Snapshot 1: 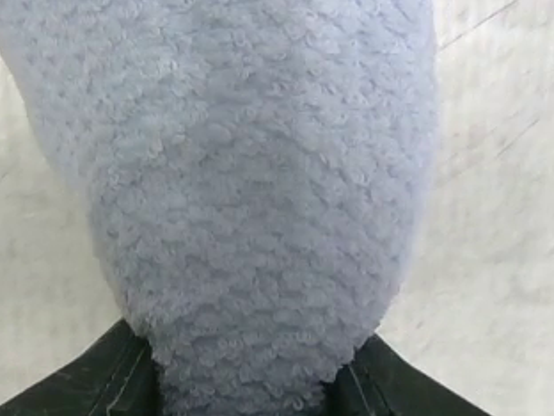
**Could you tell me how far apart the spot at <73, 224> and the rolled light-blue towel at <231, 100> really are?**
2.6 inches

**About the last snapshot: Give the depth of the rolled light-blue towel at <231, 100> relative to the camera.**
3.8 inches

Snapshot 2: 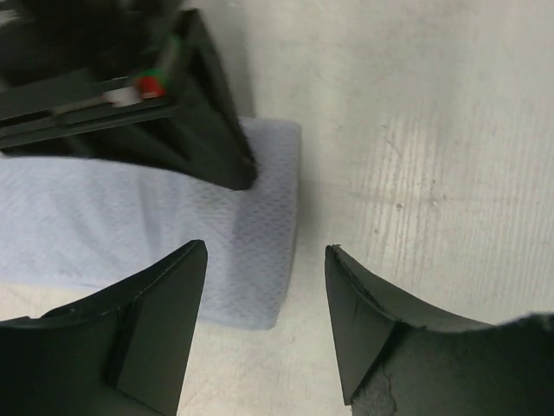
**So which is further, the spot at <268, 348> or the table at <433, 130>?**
The spot at <268, 348>

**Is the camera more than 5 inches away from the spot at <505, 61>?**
Yes

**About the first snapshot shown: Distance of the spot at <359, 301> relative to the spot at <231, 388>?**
0.9 inches

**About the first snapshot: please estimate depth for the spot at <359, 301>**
4.3 inches

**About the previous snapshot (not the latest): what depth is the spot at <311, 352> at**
4.2 inches

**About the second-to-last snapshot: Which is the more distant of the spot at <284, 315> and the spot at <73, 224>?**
The spot at <73, 224>

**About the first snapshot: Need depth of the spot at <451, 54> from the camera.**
5.9 inches

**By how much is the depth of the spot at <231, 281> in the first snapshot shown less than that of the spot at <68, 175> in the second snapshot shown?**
4.7 inches

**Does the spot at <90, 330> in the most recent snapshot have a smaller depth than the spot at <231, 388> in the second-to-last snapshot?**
Yes

